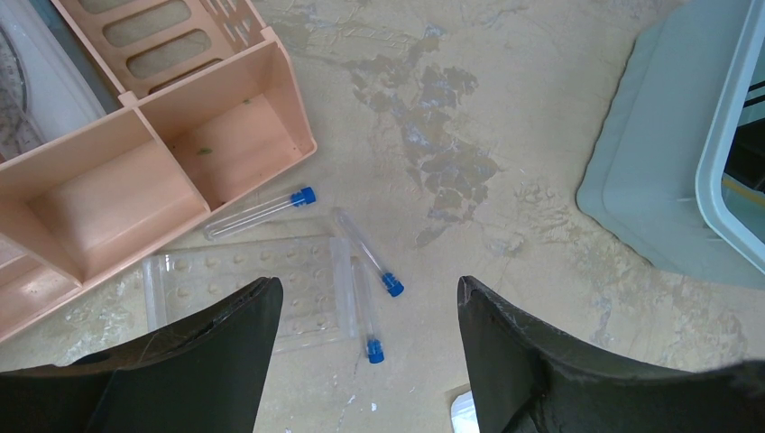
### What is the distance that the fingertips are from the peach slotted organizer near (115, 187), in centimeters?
18.7 centimeters away.

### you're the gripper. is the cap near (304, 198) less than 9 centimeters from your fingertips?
no

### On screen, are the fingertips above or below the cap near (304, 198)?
The fingertips appear below the cap near (304, 198) in the image.

